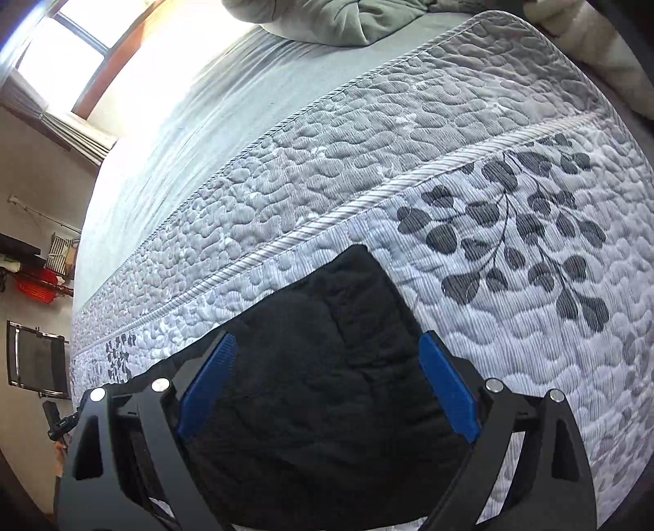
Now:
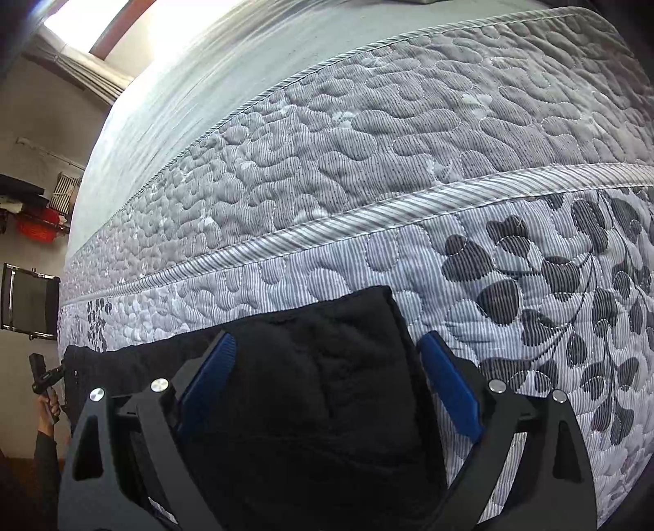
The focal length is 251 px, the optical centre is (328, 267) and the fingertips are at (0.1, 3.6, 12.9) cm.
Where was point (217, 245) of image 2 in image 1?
[239, 256]
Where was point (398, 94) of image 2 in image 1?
[353, 127]
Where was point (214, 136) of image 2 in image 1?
[220, 178]
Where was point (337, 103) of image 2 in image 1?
[312, 142]
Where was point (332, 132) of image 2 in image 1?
[313, 162]
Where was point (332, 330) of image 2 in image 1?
[333, 276]
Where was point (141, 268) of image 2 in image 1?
[166, 294]
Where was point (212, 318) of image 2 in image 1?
[241, 309]
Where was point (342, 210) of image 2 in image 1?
[327, 210]
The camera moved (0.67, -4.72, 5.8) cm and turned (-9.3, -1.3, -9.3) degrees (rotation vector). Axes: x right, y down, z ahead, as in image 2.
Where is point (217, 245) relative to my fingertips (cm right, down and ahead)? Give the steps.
Match in image 1: (239, 256)
Lens distortion: small
Corrected for the turn = (239, 256) rotated by (9.3, 1.3, 9.3) degrees = (250, 201)
Disparity in y = 201 − 245 = -44 px
Pixels from centre = 201 − 267 = -66 px
Depth = (focal length × move down − pixels from centre × move ahead) / disparity = (251 × (-4.72) − (-66) × 5.8) / (-44) = (-1184.72 − (-382.8)) / (-44) = -801.92 / (-44) = 18.2 cm
Right of the camera ≈ -8.6 cm
Down from the camera ≈ -1.7 cm
Offset = (right, down, depth) − fingertips = (-8.6, -1.7, 18.2) − (0.1, 3.6, 12.9) = (-8.7, -5.3, 5.3) cm
Between the fingers? no
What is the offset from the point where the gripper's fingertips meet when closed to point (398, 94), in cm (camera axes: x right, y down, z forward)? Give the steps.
Match in image 1: (353, 127)
Lens distortion: too large to triangulate
Depth by eye ≈ 13.5 cm
Right of the camera ≈ 4.7 cm
Down from the camera ≈ -11.7 cm
Offset = (right, down, depth) − fingertips = (4.7, -11.7, 13.5) − (0.1, 3.6, 12.9) = (4.6, -15.3, 0.6) cm
Between the fingers? no
